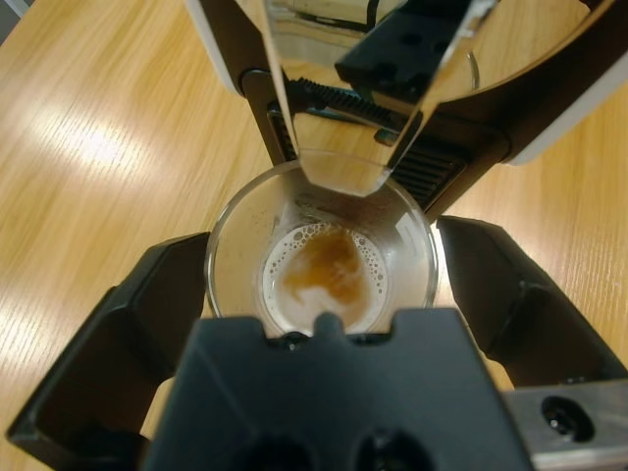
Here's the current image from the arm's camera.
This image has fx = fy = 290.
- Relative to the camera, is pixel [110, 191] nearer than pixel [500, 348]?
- no
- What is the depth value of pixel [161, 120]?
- 22.7 centimetres
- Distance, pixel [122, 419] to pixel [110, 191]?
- 19.8 centimetres
